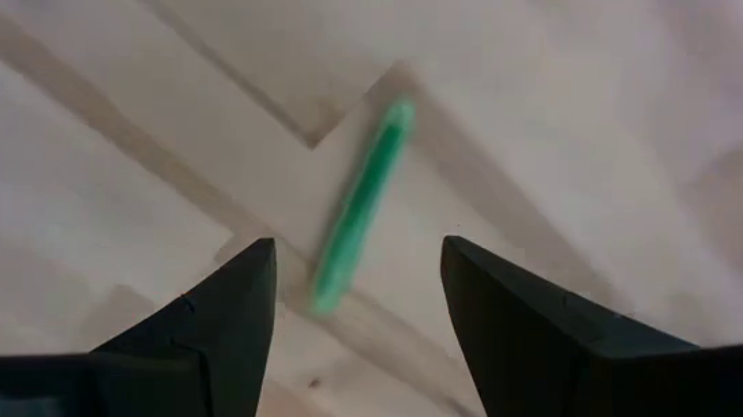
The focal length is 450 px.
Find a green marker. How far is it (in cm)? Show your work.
Position in the image: (360, 209)
Edge pixels: (318, 313), (404, 98)
Apparent size = sqrt((404 - 318)**2 + (313 - 98)**2) = 232 px
Actual size ~ 9.2 cm
Distance = focal length * actual size / apparent size = 450 * 9.2 / 232 = 17.8 cm
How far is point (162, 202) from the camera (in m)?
0.160
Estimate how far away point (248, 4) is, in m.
0.141
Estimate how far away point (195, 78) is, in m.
0.147
